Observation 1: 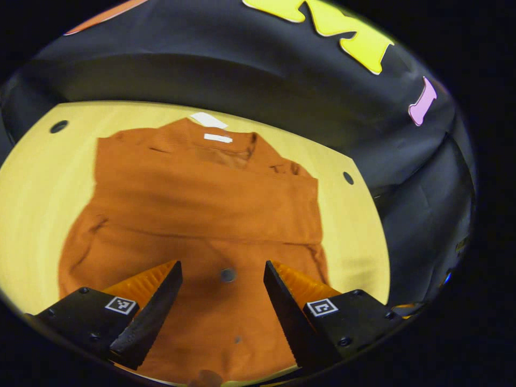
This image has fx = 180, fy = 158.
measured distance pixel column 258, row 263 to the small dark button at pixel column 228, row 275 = 48 mm.
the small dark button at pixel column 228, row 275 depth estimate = 199 mm.
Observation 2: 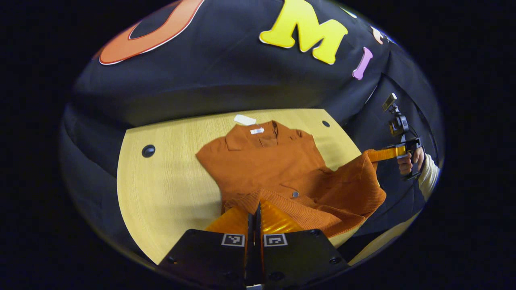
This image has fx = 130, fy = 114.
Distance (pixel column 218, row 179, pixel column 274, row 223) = 201 mm.
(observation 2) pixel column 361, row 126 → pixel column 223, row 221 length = 934 mm.
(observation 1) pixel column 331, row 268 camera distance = 290 mm.
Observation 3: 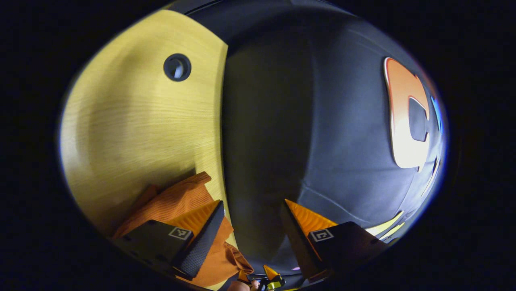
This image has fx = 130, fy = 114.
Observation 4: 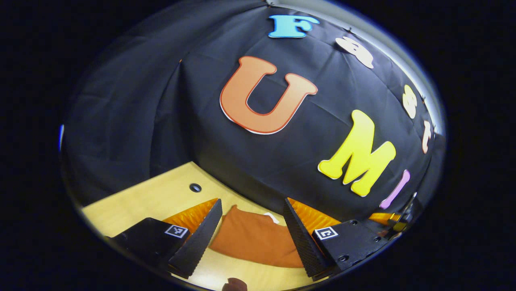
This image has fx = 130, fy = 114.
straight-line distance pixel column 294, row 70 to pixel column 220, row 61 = 306 mm.
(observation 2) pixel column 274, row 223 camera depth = 86 mm.
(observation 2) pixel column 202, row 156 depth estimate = 289 mm.
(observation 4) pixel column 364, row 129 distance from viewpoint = 368 mm.
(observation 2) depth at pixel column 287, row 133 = 390 mm.
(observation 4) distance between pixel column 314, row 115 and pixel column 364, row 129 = 221 mm.
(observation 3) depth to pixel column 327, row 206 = 182 mm.
